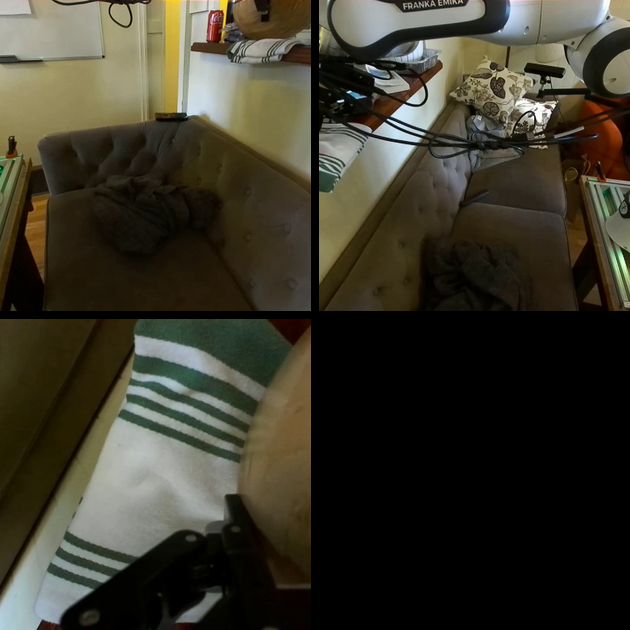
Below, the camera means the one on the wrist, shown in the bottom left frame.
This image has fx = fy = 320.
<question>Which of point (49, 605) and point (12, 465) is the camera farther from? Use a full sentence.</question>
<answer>Checking point (49, 605) against point (12, 465), the farther from the camera turns out to be point (12, 465).</answer>
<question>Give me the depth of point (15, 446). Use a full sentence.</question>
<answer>The distance from the camera to point (15, 446) is 52.4 centimetres.</answer>
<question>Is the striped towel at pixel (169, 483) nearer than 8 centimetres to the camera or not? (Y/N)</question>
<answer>N</answer>
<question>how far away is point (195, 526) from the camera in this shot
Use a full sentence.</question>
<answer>From the lens, point (195, 526) is about 22.6 centimetres away.</answer>
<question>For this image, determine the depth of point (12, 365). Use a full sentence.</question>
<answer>The estimated depth of point (12, 365) from the camera is 50.3 centimetres.</answer>
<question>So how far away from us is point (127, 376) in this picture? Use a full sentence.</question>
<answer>The z-distance from the camera to point (127, 376) is 54.5 centimetres.</answer>
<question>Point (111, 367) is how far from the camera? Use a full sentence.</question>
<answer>The camera depth at point (111, 367) is 54.7 centimetres.</answer>
